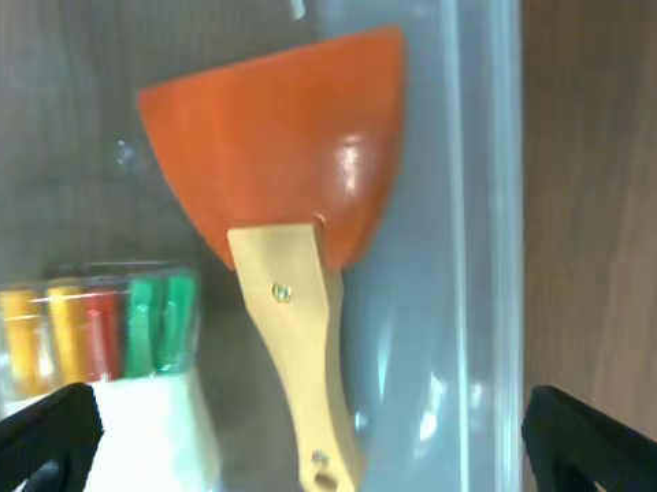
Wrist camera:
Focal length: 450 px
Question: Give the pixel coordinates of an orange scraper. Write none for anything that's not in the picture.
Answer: 284,130

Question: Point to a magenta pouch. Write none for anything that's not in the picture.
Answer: none

